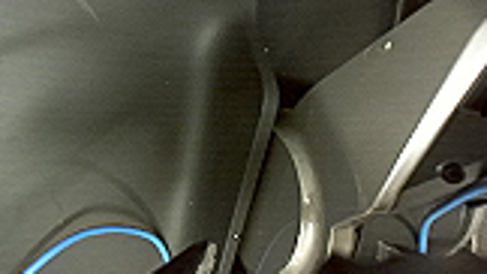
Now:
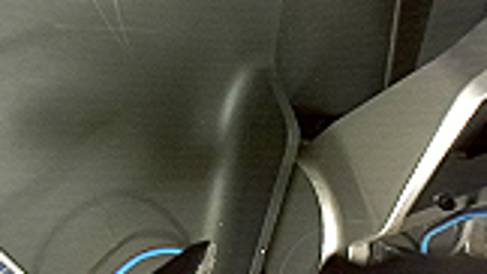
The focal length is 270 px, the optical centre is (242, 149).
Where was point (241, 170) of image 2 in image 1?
[213, 139]
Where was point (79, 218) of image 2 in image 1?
[15, 187]
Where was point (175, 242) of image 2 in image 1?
[136, 220]
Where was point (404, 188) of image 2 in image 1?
[398, 156]
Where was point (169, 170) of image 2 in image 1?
[127, 136]
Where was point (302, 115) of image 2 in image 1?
[291, 87]
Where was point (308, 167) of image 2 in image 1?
[287, 136]
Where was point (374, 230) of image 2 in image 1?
[361, 208]
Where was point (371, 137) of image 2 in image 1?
[361, 96]
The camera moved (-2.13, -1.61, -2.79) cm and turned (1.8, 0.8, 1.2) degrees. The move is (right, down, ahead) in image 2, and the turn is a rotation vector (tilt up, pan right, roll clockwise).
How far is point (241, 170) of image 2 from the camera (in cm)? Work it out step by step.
Match in image 1: (213, 139)
Lens distortion: small
Without the rotation = (213, 139) rotated by (-1.8, -0.8, -1.2) degrees = (209, 148)
Parallax in x = 209 - 241 = -32 px
Pixels from centre = 209 - 242 = -33 px
Depth = (focal length × move right - pixels from centre × move ahead) / parallax = (270 × (-2.13) - (-33) × (-2.79)) / (-32) = (-575.1 - 92.07) / (-32) = -667.17 / (-32) = 20.8 cm
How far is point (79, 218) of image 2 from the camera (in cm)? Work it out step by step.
Match in image 1: (15, 187)
Lens distortion: small
Without the rotation = (15, 187) rotated by (-1.8, -0.8, -1.2) degrees = (8, 201)
Parallax in x = 8 - 79 = -71 px
Pixels from centre = 8 - 242 = -234 px
Depth = (focal length × move right - pixels from centre × move ahead) / parallax = (270 × (-2.13) - (-234) × (-2.79)) / (-71) = (-575.1 - 652.86) / (-71) = -1227.96 / (-71) = 17.3 cm
